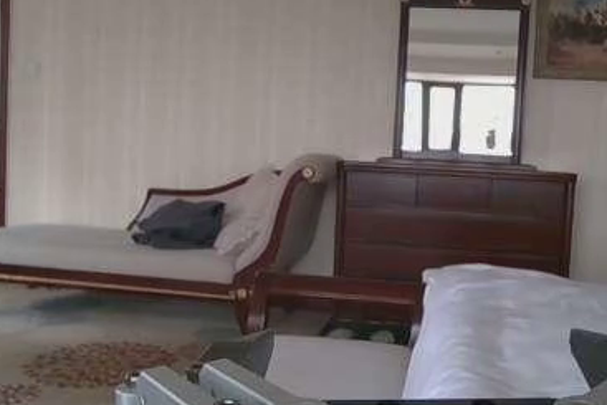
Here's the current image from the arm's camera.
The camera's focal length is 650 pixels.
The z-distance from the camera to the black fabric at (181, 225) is 326.1 centimeters.
